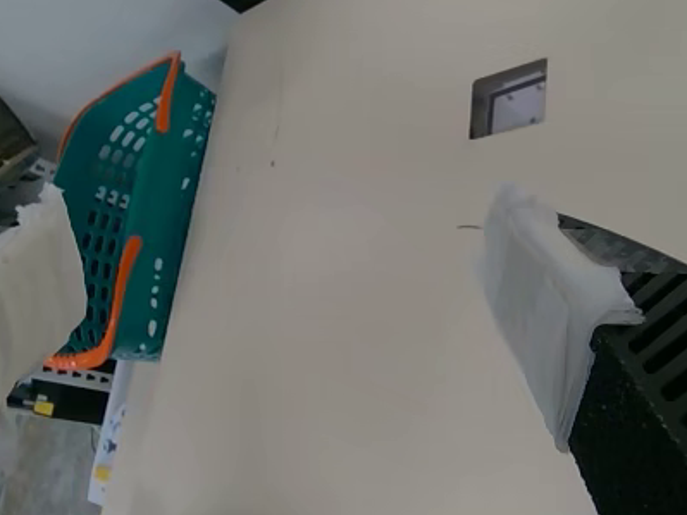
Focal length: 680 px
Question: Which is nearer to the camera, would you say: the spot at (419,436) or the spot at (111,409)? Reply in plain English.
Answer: The spot at (419,436) is in front.

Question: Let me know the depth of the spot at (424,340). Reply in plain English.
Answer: It's 481 mm away.

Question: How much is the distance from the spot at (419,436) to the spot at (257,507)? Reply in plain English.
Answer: About 169 mm, straight-line.

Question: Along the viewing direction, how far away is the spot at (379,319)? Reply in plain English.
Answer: 515 mm from the camera.

